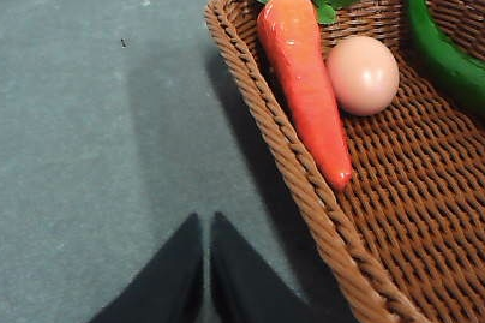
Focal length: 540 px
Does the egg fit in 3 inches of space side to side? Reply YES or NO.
YES
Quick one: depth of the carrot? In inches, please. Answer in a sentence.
I'd say 12.6 inches.
